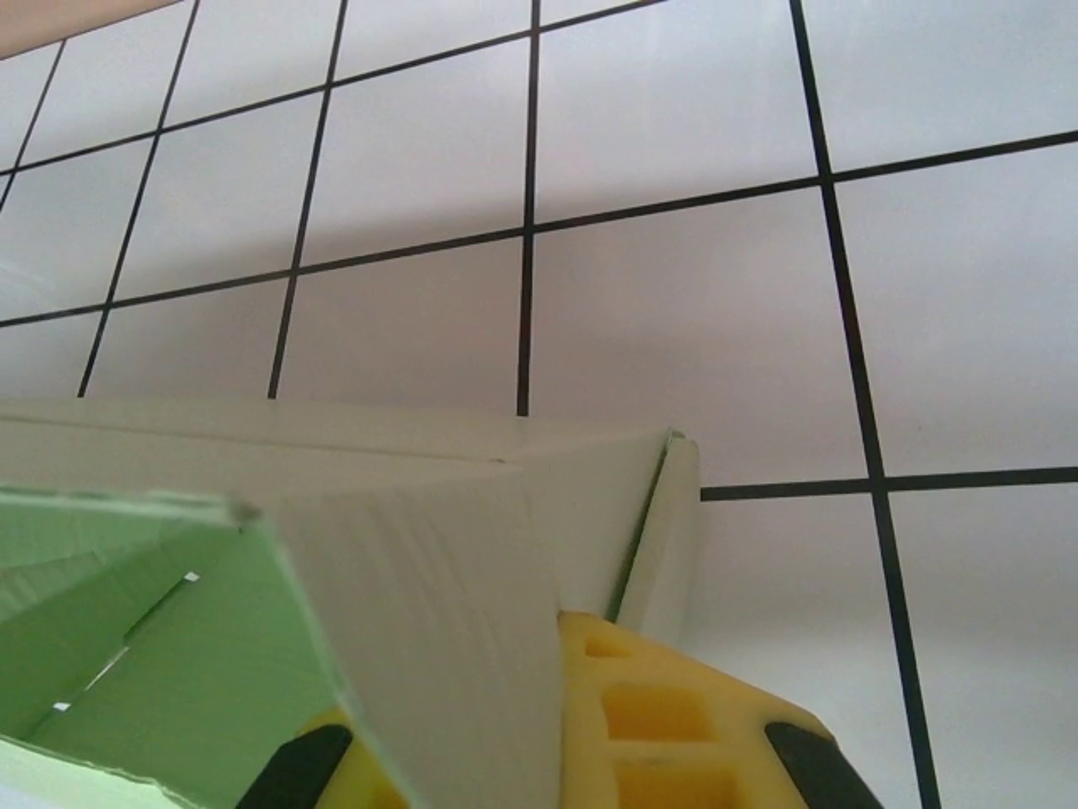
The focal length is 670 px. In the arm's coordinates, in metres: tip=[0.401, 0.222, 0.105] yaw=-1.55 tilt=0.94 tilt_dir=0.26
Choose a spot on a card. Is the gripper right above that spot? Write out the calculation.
Card: pixel (405, 557)
Where the gripper would land: (553, 657)
Offset right in the image ≈ 0.000 m
Offset up in the image ≈ 0.005 m
Image right, in the arm's axes = (cos(yaw), sin(yaw)) = (cos(-1.55), sin(-1.55)) = (0.021, -1.000)
Image up, in the arm's axes = (-sin(yaw), cos(yaw)) = (1.000, 0.021)
Move = offset right × image right + offset up × image up = 0.000 × (0.021, -1.000) + 0.005 × (1.000, 0.021) = (0.005, 0.000) m
Goal = tip + move = (0.401, 0.222) + (0.005, 0.000) = (0.406, 0.222) m
Distance to move = √(0.005² + 0.000²) = 0.005 m
Lined up (within 0.02 m)? 0.005 < 0.02, so yes
